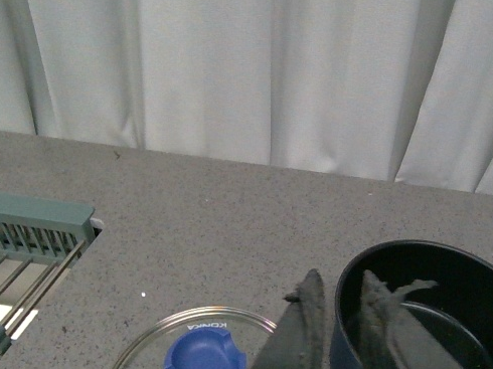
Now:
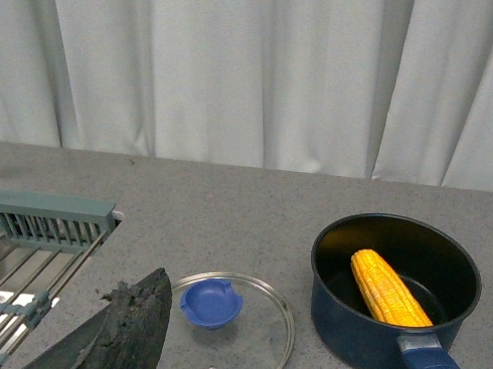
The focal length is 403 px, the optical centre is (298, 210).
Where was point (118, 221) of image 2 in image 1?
[97, 230]
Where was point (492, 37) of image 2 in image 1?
out of view
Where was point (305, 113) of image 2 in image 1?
[321, 103]
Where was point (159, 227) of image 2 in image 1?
[145, 241]
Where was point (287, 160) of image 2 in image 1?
[297, 157]
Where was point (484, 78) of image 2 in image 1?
out of view
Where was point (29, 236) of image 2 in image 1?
out of view
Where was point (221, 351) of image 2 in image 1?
out of view
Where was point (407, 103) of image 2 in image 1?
[445, 95]
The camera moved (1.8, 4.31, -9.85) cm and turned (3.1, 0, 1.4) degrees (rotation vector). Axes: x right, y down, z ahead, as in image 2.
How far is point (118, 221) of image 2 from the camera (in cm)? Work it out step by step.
Match in image 1: (97, 230)
Lens distortion: small
Corrected for the turn = (97, 230) rotated by (-3.1, 0, -1.4) degrees = (97, 257)
Disparity in y = 257 - 221 = 36 px
Pixels from centre = 257 - 210 = 47 px
Depth = (focal length * move down - pixels from centre * move ahead) / disparity = (403 * 4.31 - 47 * (-9.85)) / 36 = (1736.93 - (-462.95)) / 36 = 2199.88 / 36 = 61.1 cm
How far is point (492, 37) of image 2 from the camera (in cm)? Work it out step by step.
Match in image 1: out of view, so can't triangulate
Depth ~ 58.1 cm
